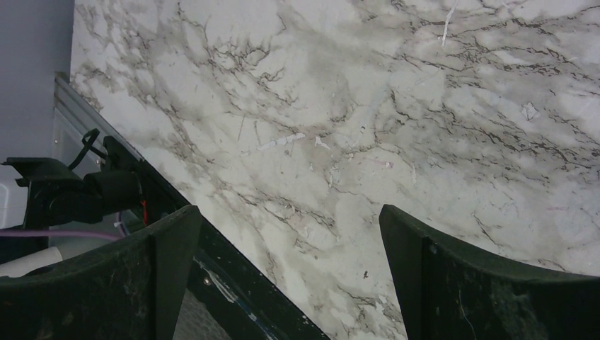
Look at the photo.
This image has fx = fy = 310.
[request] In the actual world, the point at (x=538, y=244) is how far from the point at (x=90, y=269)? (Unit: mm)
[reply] 253
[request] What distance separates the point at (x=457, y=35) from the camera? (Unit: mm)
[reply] 211
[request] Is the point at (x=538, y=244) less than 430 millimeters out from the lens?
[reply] Yep
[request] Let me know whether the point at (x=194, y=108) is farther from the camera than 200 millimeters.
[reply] Yep
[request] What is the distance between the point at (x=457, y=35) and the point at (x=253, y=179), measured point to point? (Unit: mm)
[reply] 231
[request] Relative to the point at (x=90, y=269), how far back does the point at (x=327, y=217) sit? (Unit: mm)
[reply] 223
